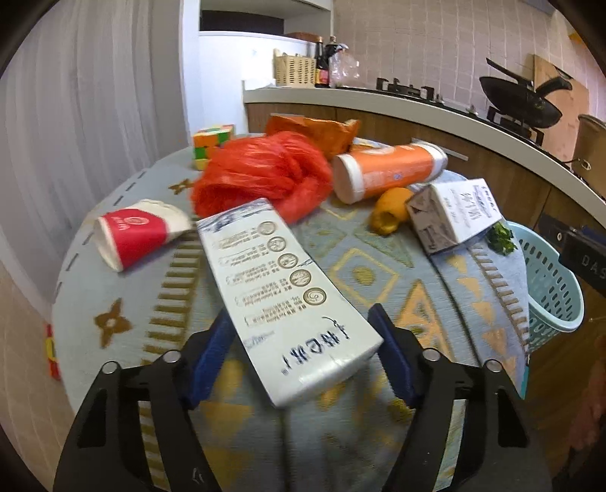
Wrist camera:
How much distance separates the camera from the point at x=179, y=300? Roughly is fine.
Answer:
approximately 15 centimeters
How far from the camera would you say the point at x=456, y=266 is? Roughly is fine.
Answer:
approximately 18 centimeters
The point at x=233, y=216 from the point at x=494, y=305, distance? Roughly is fine.
Answer:
approximately 22 centimeters
